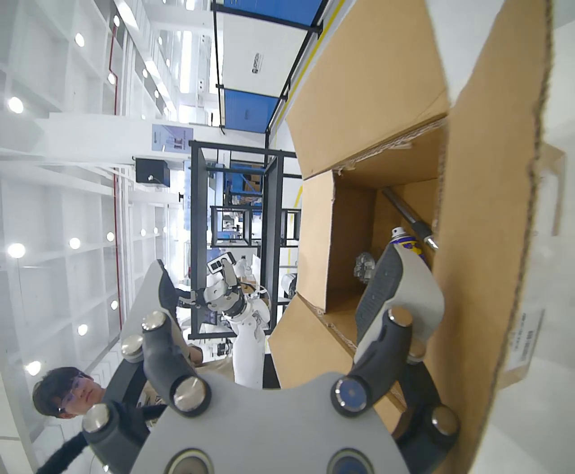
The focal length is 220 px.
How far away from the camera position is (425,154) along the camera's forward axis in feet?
0.701

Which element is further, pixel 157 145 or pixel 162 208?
pixel 162 208

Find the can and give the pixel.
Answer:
(406,240)

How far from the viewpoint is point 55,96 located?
2899 millimetres

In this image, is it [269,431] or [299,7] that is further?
[299,7]

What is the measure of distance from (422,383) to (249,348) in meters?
0.556

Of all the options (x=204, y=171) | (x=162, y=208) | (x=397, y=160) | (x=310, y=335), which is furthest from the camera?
(x=162, y=208)

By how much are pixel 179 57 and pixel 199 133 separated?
9.570 ft

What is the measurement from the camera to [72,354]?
3.441 metres

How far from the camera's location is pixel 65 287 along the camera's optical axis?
3410mm

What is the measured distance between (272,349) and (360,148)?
37.9 centimetres

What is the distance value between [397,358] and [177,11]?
6.511 m

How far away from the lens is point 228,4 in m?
1.942

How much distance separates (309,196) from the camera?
1.342 ft

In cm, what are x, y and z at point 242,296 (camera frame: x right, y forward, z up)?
(-9.8, 52.9, -14.7)

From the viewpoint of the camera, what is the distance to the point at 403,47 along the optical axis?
147 millimetres

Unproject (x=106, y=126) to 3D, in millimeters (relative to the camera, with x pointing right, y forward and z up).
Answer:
(-2659, 3097, 1676)

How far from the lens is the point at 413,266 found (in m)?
0.086
